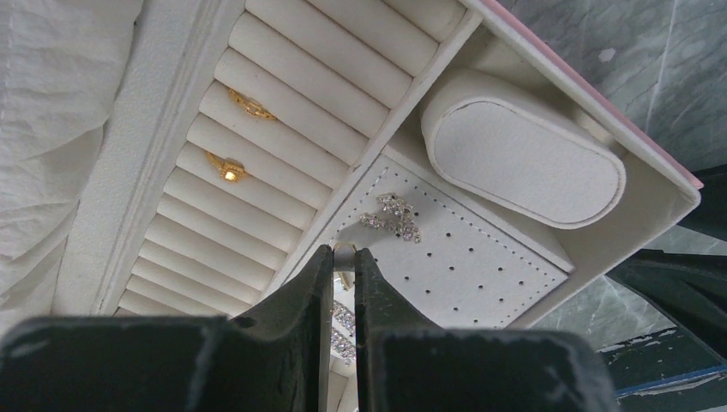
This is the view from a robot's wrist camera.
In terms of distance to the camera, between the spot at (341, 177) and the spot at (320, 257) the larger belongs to the spot at (341, 177).
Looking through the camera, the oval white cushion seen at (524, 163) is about 12.3 centimetres away.
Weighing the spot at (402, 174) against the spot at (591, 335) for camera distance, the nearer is the spot at (402, 174).
